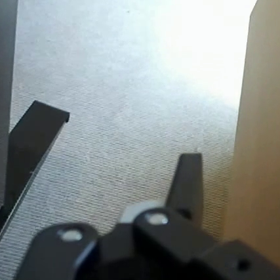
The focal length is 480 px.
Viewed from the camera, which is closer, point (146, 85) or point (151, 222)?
point (151, 222)

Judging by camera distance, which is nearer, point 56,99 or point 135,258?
point 135,258

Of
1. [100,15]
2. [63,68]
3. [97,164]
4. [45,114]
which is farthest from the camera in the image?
[100,15]

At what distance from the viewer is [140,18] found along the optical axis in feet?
4.475

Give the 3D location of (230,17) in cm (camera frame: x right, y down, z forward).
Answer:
(28.3, -38.5, 147.2)

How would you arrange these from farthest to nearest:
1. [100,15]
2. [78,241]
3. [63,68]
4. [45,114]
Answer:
[100,15] → [63,68] → [45,114] → [78,241]

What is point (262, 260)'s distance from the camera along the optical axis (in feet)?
0.299

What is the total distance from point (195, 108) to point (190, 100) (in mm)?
25

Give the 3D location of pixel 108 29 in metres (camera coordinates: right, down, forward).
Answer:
(-0.082, -0.295, 1.307)

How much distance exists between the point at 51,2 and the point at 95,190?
0.582 meters

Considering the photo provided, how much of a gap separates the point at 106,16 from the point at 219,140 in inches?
18.70

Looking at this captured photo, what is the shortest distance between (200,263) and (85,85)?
3.593 feet

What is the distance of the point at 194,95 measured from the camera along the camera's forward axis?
48.22 inches

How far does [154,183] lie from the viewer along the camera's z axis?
104.0cm

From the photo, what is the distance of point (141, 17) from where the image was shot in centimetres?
137.0

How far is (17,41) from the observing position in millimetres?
1210

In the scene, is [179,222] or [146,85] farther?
[146,85]

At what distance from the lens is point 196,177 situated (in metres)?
0.140

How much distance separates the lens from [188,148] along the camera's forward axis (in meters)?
1.115

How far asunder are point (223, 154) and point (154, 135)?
167 millimetres

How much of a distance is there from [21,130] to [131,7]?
62.8cm

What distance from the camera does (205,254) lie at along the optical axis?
0.311ft

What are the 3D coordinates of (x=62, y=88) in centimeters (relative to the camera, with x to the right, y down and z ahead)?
(-17.1, -11.9, 114.9)
